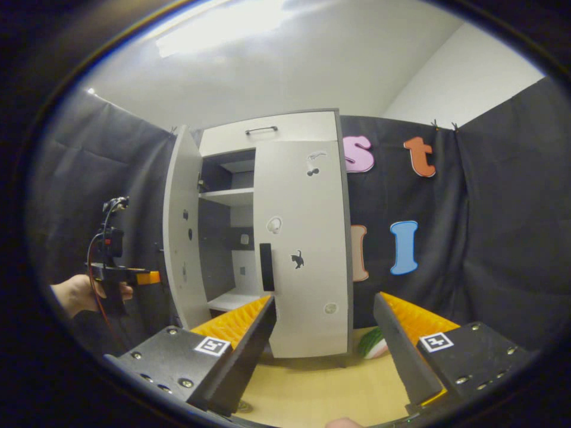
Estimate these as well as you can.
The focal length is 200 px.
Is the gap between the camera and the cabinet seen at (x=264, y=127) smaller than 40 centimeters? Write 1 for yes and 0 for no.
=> 0
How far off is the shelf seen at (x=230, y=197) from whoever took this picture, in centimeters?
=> around 69.6 centimeters
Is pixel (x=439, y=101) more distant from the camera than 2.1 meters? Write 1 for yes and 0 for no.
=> 0
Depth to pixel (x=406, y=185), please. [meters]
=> around 0.823 meters
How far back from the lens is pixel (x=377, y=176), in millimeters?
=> around 858 millimeters
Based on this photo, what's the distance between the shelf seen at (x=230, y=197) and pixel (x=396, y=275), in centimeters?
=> around 87.1 centimeters
